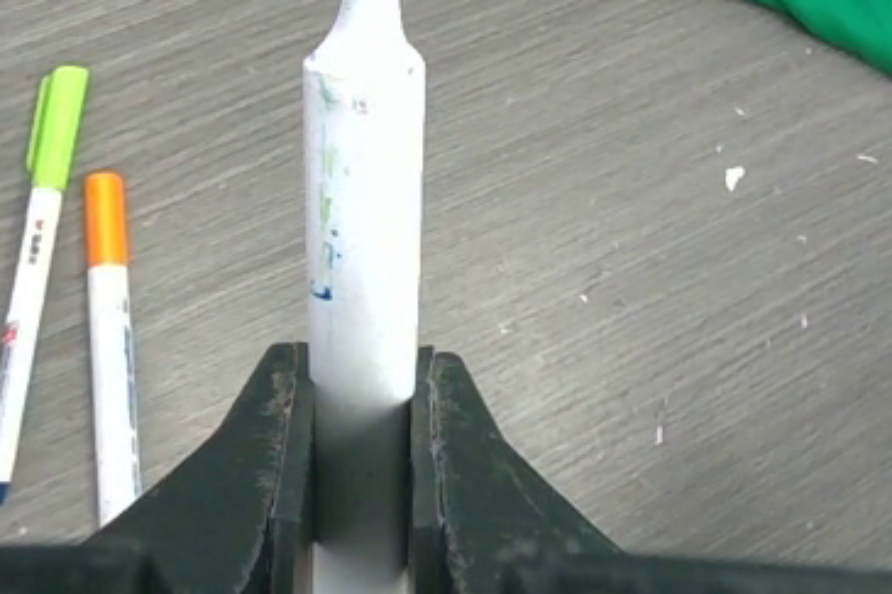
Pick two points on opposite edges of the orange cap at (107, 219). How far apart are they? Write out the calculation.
Actual size ≈ 2.9 cm
Edges: (107, 172), (107, 262)
Apparent size = 262 - 172 = 90 px
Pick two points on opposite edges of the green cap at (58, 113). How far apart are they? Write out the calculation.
Actual size ≈ 4.0 cm
Edges: (44, 187), (67, 67)
Apparent size = sqrt((67 - 44)^2 + (187 - 67)^2) = 122 px
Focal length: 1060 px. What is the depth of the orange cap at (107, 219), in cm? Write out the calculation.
Distance = focal length * actual size / apparent size = 1060 * 2.9 / 90 = 34.2 cm
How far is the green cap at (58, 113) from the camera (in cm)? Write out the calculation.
Distance = focal length * actual size / apparent size = 1060 * 4.0 / 122 = 34.8 cm
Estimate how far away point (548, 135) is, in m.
0.395
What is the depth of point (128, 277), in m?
0.343
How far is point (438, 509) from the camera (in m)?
0.088
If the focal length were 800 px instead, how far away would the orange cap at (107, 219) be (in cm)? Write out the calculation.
Distance = focal length * actual size / apparent size = 800 * 2.9 / 90 = 25.8 cm
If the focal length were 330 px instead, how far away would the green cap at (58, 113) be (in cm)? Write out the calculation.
Distance = focal length * actual size / apparent size = 330 * 4.0 / 122 = 10.8 cm
